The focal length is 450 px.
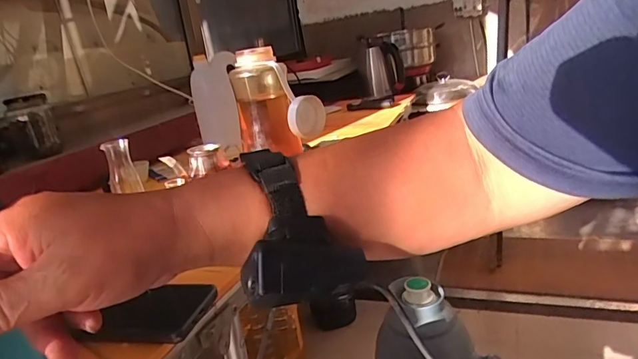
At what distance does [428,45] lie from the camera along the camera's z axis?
159.4cm

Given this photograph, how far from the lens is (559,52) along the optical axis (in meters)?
0.242

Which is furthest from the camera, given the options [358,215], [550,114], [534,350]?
[534,350]

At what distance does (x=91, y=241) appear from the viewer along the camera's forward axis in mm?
227

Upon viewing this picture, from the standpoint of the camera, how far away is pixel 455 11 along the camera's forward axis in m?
1.529

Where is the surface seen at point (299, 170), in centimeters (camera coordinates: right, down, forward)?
(-1.3, -0.6, 28.6)

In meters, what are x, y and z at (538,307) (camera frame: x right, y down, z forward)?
(0.581, 0.340, 1.187)

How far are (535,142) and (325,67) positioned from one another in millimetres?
1507

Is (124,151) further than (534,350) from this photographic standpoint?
No

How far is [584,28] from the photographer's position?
0.763 feet

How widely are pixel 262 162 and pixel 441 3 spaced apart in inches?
65.61

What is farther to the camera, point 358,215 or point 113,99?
point 113,99

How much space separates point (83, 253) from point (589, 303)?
4.147 feet

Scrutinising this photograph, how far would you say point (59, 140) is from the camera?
897mm

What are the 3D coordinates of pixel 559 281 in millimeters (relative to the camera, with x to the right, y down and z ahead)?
(647, 276, 1208)

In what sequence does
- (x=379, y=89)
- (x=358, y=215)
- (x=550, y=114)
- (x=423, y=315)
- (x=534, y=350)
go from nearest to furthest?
(x=550, y=114) < (x=358, y=215) < (x=423, y=315) < (x=534, y=350) < (x=379, y=89)

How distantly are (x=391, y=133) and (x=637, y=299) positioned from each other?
45.74 inches

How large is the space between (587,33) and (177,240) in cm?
24.4

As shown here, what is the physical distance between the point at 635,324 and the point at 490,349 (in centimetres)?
33.8

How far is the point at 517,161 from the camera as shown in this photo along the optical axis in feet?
0.919

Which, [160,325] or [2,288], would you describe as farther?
[160,325]

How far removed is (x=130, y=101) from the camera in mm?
1183

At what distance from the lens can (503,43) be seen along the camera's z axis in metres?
1.224
